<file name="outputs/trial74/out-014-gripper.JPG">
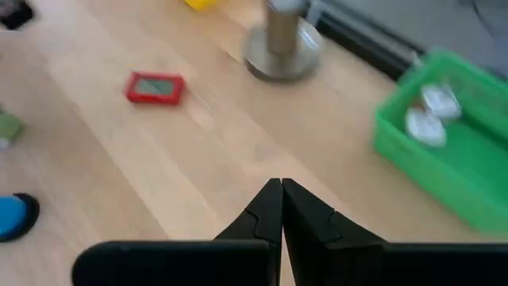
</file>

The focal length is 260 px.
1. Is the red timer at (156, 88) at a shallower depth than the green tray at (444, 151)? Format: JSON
{"estimate": false}
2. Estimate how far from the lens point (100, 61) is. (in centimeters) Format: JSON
{"estimate_cm": 34.0}
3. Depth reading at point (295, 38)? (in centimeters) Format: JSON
{"estimate_cm": 28.9}
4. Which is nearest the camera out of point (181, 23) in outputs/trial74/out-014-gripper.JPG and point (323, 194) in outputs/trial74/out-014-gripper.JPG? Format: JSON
{"estimate": "point (323, 194) in outputs/trial74/out-014-gripper.JPG"}
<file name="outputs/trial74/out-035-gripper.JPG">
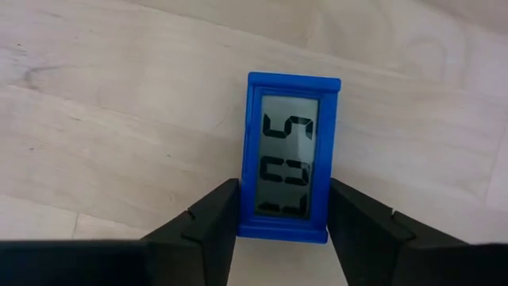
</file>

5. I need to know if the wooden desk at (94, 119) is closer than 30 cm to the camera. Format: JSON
{"estimate": true}
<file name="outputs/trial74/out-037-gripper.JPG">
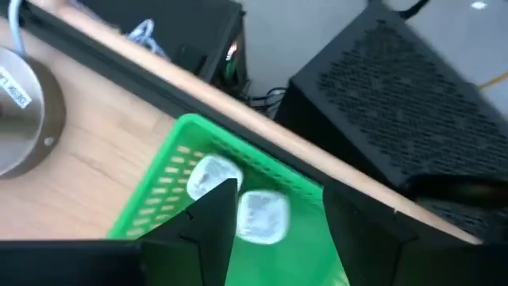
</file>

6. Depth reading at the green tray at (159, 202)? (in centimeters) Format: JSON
{"estimate_cm": 15.2}
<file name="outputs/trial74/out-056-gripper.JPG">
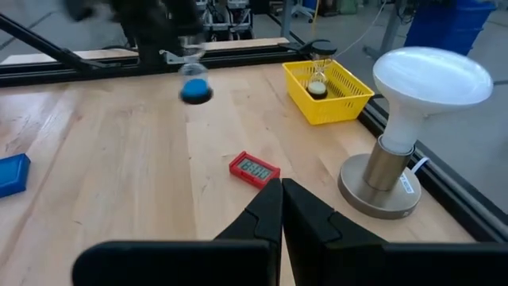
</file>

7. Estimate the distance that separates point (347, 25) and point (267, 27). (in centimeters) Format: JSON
{"estimate_cm": 113.1}
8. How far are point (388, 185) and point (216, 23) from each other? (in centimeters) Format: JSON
{"estimate_cm": 199.8}
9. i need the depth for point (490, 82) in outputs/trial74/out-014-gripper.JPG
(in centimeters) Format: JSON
{"estimate_cm": 23.2}
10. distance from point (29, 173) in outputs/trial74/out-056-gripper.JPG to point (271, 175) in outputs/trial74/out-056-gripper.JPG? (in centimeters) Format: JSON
{"estimate_cm": 32.9}
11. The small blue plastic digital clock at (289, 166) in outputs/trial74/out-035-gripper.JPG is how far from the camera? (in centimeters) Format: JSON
{"estimate_cm": 9.7}
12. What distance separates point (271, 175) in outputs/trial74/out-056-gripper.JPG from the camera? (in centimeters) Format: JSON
{"estimate_cm": 33.6}
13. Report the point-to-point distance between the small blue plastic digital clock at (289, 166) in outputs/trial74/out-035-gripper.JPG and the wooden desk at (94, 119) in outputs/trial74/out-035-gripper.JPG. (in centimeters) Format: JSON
{"estimate_cm": 9.1}
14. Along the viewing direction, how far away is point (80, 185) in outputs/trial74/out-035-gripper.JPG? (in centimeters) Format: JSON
{"estimate_cm": 11.7}
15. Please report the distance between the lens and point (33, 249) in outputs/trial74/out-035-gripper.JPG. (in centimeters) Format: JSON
{"estimate_cm": 3.5}
